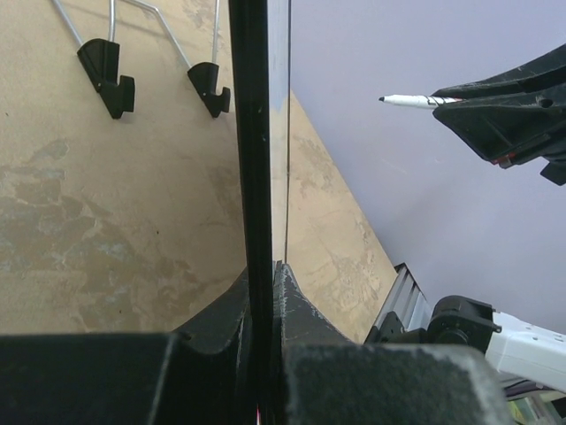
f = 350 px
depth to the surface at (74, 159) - 0.271 m
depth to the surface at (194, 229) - 0.336 m
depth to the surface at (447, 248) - 0.704 m
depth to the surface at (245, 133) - 0.065 m
